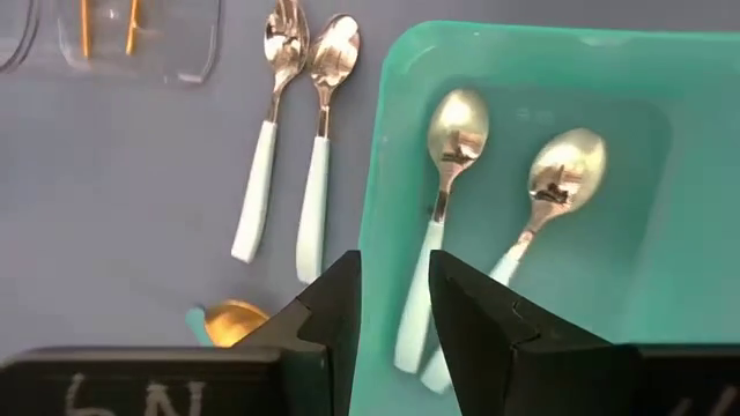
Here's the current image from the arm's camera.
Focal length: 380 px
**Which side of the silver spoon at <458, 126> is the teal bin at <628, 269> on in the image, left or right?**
Right.

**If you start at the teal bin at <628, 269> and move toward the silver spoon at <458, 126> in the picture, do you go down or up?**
Up.

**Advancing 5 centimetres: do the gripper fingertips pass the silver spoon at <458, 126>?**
No.

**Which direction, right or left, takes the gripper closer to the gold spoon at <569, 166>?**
Right.

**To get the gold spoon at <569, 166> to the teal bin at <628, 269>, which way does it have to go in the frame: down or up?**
Down.

